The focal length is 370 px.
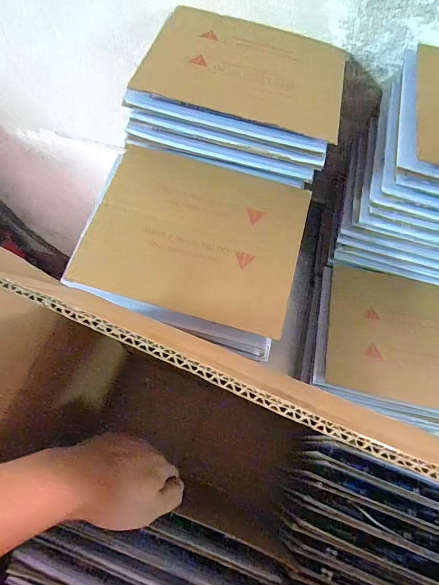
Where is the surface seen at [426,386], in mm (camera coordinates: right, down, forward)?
(282, 129, 502)

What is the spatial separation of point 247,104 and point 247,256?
0.170 metres

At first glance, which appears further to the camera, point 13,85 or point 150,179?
point 13,85

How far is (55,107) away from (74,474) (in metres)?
0.661

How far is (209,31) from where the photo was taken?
1.463ft

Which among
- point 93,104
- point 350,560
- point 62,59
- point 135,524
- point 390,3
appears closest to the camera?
point 135,524

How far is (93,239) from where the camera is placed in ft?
1.253

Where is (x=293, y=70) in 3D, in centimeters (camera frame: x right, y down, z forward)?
(8.7, -26.0, 43.1)

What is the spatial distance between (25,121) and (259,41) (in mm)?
522

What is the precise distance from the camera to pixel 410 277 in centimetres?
56.0

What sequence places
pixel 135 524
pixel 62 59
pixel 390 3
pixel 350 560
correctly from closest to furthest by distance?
pixel 135 524 < pixel 350 560 < pixel 390 3 < pixel 62 59

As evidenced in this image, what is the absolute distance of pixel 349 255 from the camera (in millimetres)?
553

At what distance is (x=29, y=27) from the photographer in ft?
1.817

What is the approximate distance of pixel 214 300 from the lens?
38.3cm

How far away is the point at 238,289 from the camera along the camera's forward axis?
0.386m

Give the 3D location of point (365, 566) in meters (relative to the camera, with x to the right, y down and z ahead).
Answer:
(0.145, 0.271, 0.364)

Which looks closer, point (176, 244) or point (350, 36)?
point (176, 244)

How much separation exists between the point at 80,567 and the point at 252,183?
0.425 m

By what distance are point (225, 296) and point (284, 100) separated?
23.1 centimetres

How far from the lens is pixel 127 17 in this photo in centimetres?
50.9

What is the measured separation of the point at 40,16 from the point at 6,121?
0.919ft

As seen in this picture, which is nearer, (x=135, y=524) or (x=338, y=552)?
(x=135, y=524)

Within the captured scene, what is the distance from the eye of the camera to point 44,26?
54.4cm
